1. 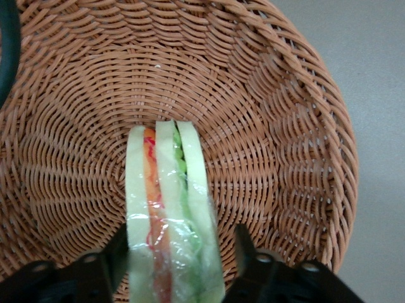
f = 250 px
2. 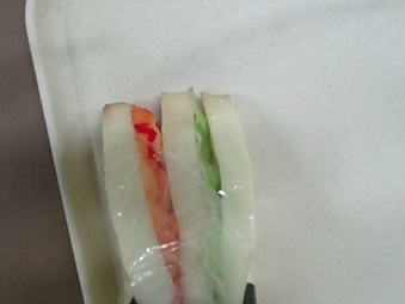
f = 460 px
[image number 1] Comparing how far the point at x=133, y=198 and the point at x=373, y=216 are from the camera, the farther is the point at x=373, y=216.
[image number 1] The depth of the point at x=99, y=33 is 176 millimeters.
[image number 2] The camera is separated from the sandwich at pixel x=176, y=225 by 138 millimeters.
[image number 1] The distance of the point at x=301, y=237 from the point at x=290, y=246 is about 12 millimeters.
